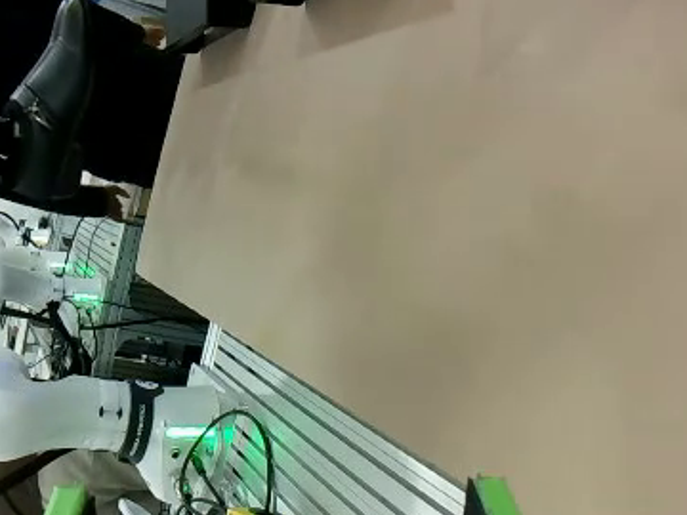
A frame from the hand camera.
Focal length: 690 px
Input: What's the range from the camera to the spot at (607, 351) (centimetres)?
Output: roughly 32.8 cm
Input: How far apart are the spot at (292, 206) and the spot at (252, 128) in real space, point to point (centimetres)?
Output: roughly 18.6 cm
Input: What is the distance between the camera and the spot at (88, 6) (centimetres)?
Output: roughly 83.3 cm
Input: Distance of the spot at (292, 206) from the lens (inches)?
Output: roughly 26.4 in
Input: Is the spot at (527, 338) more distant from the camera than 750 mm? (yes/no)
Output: no
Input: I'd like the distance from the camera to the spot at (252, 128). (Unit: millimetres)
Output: roughly 814 mm
